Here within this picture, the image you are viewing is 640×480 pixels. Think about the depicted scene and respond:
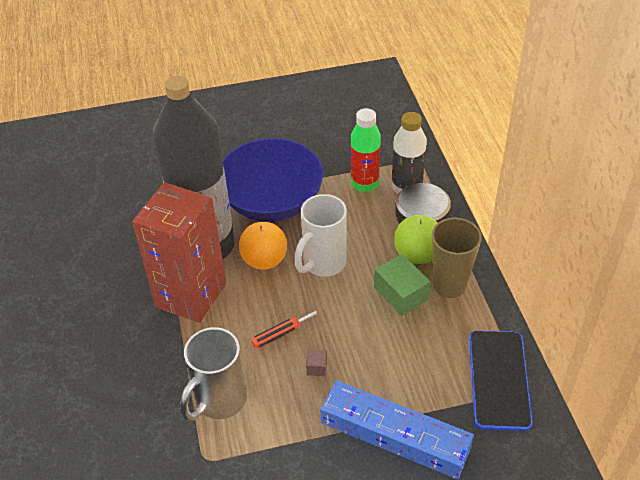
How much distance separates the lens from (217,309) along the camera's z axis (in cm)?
126.1

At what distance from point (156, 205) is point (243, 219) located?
251mm

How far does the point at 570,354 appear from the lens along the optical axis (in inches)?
70.40

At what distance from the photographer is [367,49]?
3.127 m

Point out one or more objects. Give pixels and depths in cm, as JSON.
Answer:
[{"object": "bottle", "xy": [365, 152], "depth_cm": 134.9}, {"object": "box", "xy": [181, 251], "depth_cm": 112.9}]

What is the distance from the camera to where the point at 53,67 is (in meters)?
3.105

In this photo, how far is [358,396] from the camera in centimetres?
111.6

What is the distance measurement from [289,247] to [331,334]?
0.177 metres

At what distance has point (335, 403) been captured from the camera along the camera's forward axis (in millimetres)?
1110

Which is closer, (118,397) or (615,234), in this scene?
(118,397)

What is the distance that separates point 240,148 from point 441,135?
1.512 m

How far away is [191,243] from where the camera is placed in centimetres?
114.0

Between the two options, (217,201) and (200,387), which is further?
(217,201)

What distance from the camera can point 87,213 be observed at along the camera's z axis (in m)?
1.399

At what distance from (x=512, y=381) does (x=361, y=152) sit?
424mm

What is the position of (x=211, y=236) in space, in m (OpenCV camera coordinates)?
(-0.149, -0.005, 1.191)

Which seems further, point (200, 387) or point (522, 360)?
point (522, 360)

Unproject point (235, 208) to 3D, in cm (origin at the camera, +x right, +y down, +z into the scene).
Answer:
(-12.9, -4.8, 132.4)
